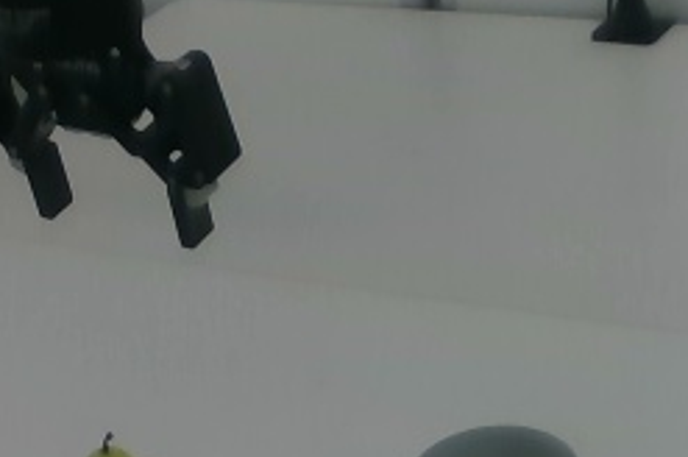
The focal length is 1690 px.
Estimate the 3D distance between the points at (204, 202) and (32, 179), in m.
0.103
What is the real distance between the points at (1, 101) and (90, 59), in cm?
10.0
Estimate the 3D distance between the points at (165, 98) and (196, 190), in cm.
5.8
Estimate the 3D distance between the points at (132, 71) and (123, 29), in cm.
2.0
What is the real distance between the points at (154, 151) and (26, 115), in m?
0.074
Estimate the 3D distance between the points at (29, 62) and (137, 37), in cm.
5.3
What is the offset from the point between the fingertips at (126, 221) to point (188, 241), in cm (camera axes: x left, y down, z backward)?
-3.6, 1.3, 3.1
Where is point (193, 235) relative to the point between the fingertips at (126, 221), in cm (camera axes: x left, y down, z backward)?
-3.9, 1.0, 3.1
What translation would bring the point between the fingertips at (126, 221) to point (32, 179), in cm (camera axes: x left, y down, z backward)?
4.9, -2.2, 0.2
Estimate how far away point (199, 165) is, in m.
0.817
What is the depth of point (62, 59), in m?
0.788
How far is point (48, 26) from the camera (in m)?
0.777
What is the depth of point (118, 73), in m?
0.806
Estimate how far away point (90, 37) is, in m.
0.786
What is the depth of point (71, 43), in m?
0.784
